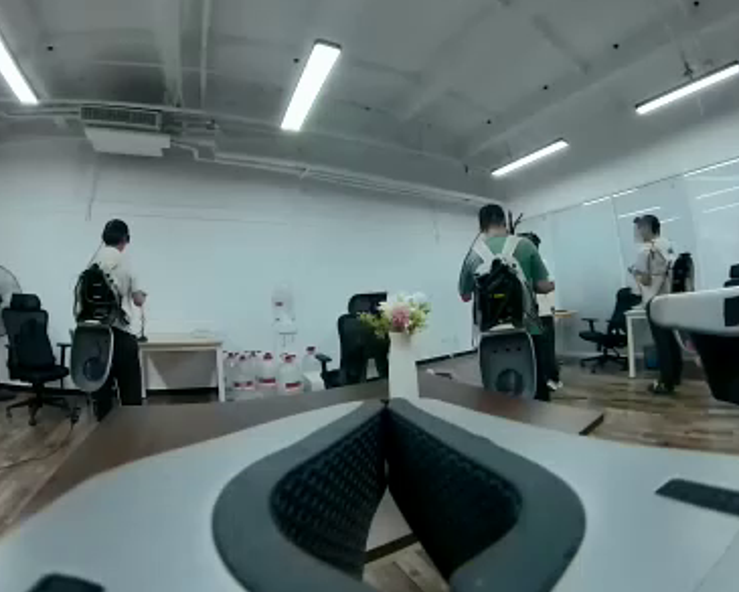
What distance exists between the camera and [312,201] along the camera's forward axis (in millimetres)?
3882

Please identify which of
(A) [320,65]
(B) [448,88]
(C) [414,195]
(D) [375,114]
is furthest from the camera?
(C) [414,195]

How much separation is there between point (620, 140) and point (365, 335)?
14.504ft

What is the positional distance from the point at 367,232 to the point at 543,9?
3.398m

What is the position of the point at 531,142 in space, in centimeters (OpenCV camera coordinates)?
(269.6, -247.3, 428.2)

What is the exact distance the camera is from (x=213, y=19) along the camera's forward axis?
6.044 ft

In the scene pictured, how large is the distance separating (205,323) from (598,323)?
200.94 inches

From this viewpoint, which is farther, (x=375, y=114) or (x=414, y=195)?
(x=414, y=195)

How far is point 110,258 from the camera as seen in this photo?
176.7 centimetres

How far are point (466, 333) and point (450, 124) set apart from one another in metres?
3.323

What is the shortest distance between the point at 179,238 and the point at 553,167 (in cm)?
549.9

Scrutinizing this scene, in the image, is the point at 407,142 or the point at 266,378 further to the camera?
the point at 407,142

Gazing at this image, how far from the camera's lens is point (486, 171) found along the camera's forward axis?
4.136 meters

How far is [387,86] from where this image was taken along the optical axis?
3.159m

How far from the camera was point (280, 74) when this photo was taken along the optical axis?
271.7 centimetres

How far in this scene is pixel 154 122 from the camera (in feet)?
7.769

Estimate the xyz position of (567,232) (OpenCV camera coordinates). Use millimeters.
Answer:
(3064, -913, 4136)

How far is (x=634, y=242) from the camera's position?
327.2 centimetres

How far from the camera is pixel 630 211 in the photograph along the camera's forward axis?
3.274 m

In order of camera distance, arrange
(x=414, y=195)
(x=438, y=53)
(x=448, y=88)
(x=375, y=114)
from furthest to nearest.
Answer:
(x=414, y=195)
(x=375, y=114)
(x=448, y=88)
(x=438, y=53)

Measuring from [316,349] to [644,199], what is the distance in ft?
15.504

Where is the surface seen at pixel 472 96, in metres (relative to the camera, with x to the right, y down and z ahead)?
(1.361, -2.590, 3.362)

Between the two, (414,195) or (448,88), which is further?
(414,195)
